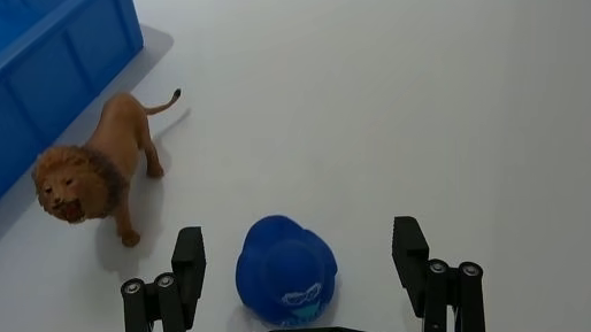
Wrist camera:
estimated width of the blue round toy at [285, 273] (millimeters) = 46
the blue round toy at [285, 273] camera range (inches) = 7
